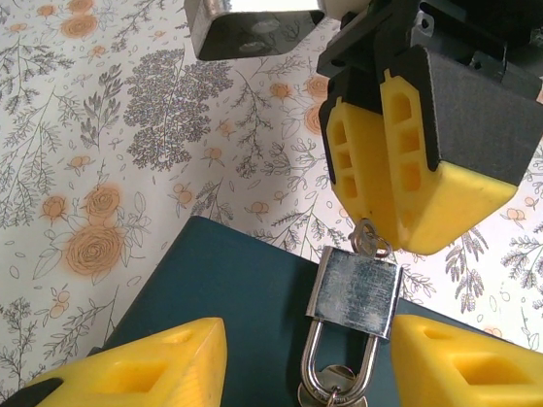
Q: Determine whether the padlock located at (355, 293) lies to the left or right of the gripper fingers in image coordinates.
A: right
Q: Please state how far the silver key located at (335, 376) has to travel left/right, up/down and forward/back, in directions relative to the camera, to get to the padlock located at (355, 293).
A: 0.6 cm right, 2.8 cm up and 0.1 cm back
